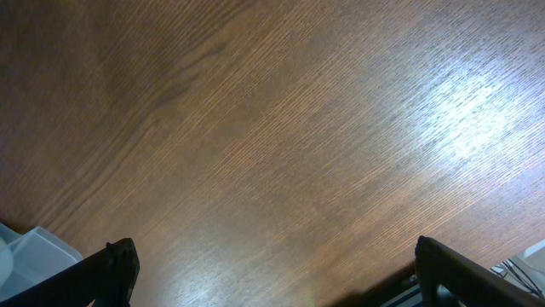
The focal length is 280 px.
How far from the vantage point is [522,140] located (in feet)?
0.85

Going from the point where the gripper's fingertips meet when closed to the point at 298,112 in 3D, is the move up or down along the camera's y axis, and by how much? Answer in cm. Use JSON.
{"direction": "up", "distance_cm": 7.2}

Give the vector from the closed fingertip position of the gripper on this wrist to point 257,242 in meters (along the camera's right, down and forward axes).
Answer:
(-0.014, 0.069, 0.223)

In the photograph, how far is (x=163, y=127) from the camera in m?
0.27

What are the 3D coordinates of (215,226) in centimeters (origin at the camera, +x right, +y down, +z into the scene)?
(-6.1, 8.3, 31.2)

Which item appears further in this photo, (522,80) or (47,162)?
(47,162)

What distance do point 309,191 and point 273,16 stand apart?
0.17 meters

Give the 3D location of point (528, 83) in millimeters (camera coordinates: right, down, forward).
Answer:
(226, -61, 240)

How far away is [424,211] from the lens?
0.960ft

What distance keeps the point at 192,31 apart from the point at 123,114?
0.347 ft

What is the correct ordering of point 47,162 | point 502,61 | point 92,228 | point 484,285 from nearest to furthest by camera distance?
point 484,285, point 502,61, point 47,162, point 92,228

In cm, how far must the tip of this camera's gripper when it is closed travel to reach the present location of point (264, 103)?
18.1

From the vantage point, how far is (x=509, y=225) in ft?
0.97

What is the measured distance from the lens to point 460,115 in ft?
0.83

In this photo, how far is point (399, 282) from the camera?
1.071 ft

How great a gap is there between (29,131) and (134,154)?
0.355 ft

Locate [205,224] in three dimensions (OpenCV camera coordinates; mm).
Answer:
(-73, 82, 312)

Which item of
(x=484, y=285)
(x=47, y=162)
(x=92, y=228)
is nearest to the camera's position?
(x=484, y=285)

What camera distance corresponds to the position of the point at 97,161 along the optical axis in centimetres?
28.8

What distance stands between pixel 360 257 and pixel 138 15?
335mm

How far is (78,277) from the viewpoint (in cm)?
6.8

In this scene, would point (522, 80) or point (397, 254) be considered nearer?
point (522, 80)

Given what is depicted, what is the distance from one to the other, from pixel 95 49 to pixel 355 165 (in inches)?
10.48

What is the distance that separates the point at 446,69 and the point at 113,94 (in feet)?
1.00

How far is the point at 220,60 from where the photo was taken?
0.24m

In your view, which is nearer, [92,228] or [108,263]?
[108,263]

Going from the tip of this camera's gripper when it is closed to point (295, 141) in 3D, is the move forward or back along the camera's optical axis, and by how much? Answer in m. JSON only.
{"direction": "forward", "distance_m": 0.175}
